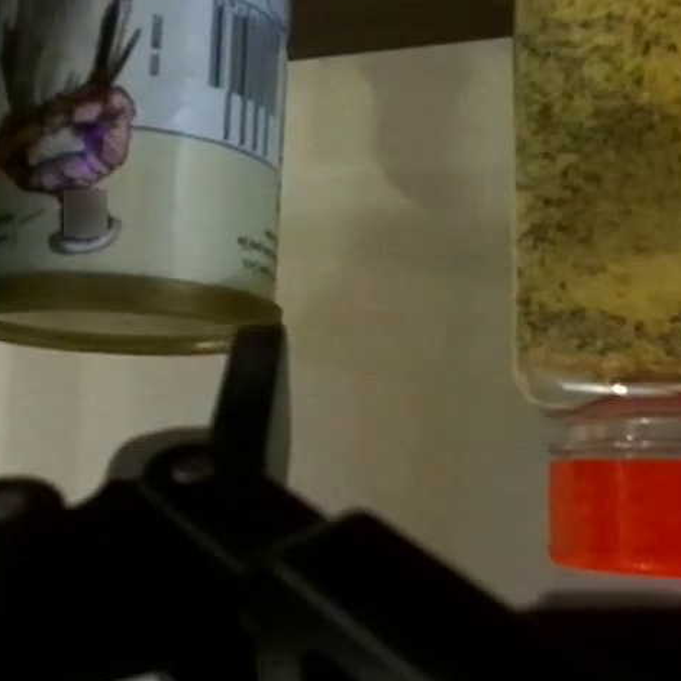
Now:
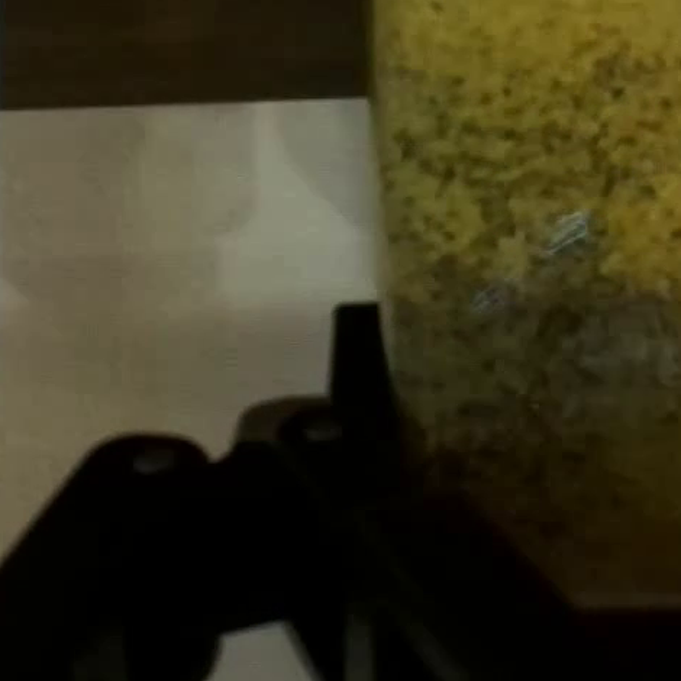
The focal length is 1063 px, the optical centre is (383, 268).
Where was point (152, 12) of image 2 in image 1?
out of view
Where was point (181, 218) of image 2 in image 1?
[501, 131]
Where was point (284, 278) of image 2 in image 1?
hidden
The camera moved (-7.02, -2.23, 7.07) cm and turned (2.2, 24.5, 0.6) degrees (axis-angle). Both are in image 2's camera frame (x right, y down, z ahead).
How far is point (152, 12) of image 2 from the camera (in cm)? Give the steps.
Same point in image 1: out of view, so can't triangulate
Depth by eye ~ 19.2 cm
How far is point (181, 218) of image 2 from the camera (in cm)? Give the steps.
Same point in image 1: (501, 131)
Lens distortion: small
With the camera's turn undone = (501, 131) rotated by (-2.2, -24.5, -0.6) degrees = (33, 169)
Parallax in x = 33 - 181 = -148 px
Pixels from centre = 33 - 383 = -350 px
Depth = (focal length * move right - pixels from centre * move ahead) / parallax = (1063 * (-7.02) - (-350) * 7.07) / (-148) = (-7462.26 - (-2474.5)) / (-148) = -4987.76 / (-148) = 33.7 cm
